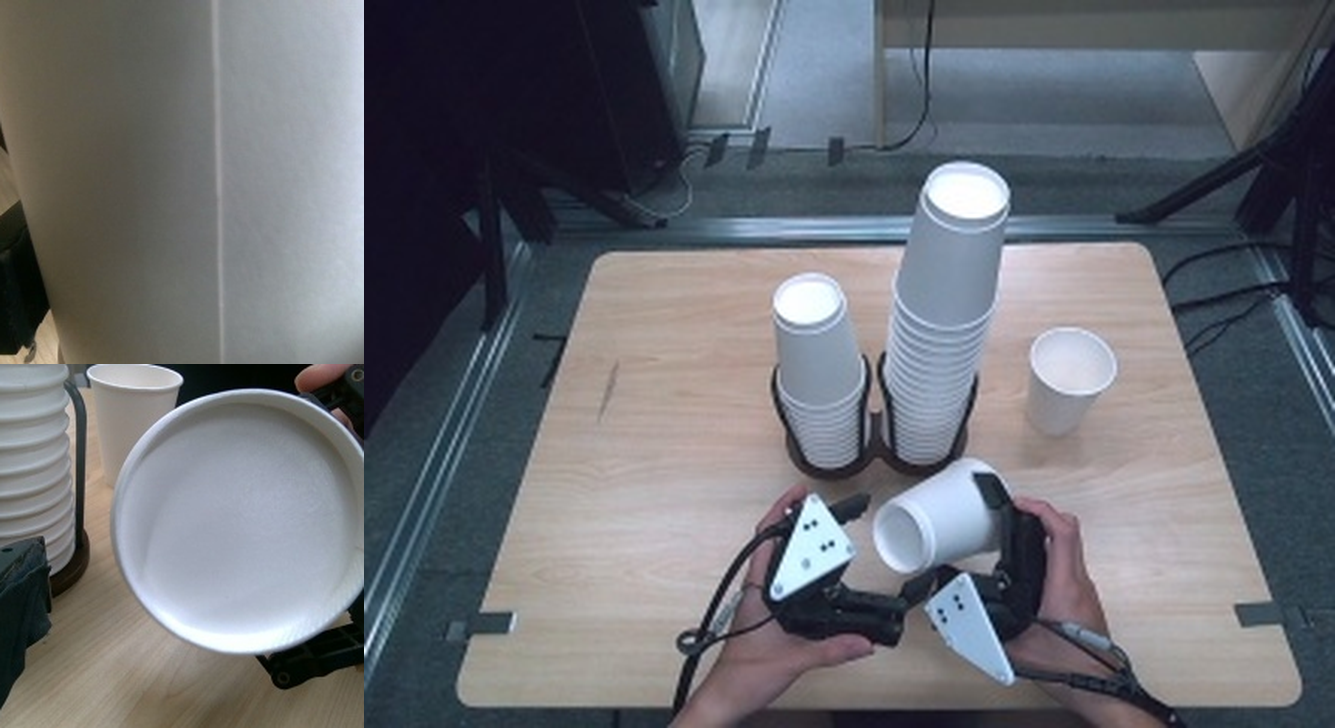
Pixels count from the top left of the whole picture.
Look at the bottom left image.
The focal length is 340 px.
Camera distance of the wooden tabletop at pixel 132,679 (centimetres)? Approximately 19.9 cm.
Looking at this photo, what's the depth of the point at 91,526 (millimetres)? About 304 mm from the camera.
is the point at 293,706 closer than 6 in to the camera no
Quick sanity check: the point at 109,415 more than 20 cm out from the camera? yes
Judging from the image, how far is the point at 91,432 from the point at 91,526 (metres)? It's about 0.211 m.
